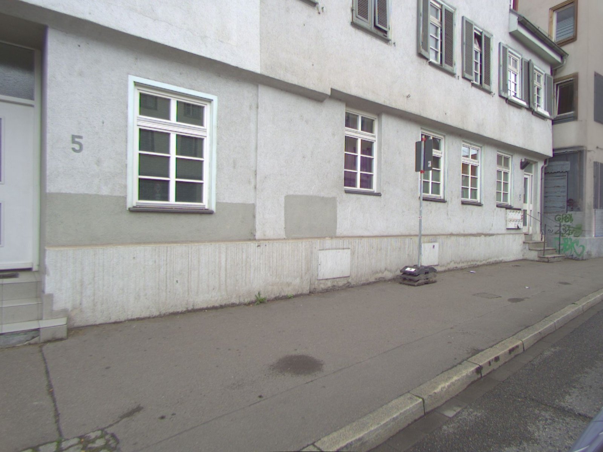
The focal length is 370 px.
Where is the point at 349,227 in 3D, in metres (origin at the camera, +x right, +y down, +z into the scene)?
(0.97, 0.02, 7.53)

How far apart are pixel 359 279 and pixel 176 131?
4341mm

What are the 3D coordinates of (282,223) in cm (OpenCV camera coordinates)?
(-33, -5, 649)

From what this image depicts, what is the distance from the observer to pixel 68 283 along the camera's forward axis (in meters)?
4.52

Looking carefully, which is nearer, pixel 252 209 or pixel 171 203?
pixel 171 203

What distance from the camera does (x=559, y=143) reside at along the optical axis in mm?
13600

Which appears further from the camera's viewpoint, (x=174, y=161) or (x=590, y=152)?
(x=590, y=152)

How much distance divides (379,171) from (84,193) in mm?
5568

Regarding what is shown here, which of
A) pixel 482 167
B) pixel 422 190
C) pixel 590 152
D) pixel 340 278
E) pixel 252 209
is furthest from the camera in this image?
pixel 590 152

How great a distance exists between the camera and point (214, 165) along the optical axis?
19.1 ft

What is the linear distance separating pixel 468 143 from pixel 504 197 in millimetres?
2757

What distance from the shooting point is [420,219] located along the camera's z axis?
9046mm

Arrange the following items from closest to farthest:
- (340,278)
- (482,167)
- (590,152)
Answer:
1. (340,278)
2. (482,167)
3. (590,152)

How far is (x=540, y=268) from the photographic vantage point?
10.0 metres

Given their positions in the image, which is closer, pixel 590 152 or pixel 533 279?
pixel 533 279

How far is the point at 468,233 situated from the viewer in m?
10.2

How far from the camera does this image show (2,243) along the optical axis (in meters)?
5.01

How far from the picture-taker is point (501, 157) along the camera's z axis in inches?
463

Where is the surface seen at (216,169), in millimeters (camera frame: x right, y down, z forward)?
(-1310, -846, 5828)

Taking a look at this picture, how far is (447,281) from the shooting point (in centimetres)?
779

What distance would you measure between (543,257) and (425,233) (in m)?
5.87

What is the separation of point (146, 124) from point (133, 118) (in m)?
0.18

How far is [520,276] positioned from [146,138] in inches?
328
